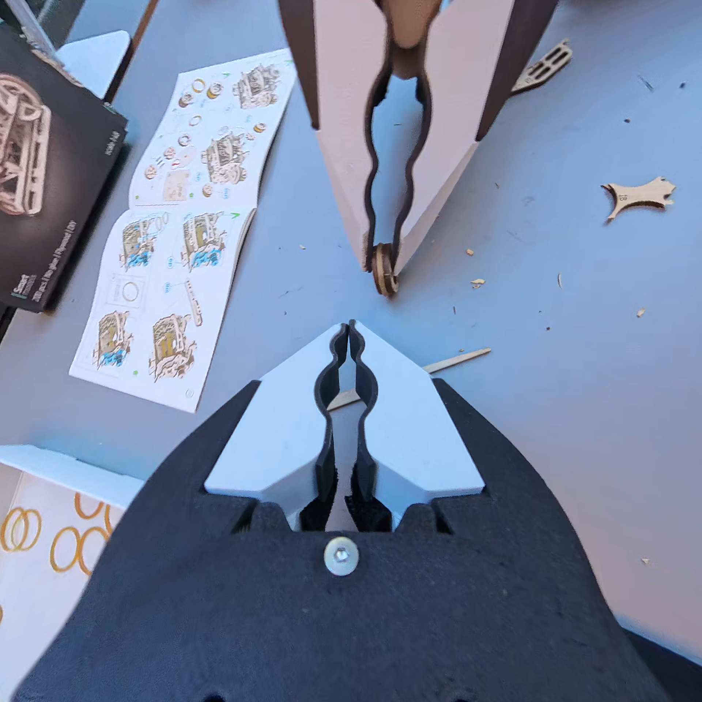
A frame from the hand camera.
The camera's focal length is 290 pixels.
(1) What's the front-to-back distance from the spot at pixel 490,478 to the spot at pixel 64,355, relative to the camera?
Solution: 18.5 centimeters.
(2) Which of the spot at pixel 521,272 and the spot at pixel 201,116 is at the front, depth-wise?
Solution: The spot at pixel 521,272.
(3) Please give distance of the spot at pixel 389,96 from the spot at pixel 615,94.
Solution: 12.9 centimeters.
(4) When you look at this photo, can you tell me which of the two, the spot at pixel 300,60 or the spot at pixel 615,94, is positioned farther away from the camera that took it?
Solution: The spot at pixel 615,94.
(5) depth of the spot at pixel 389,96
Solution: 20.3 centimeters.
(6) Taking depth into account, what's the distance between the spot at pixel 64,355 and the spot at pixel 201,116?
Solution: 24.1 centimeters.
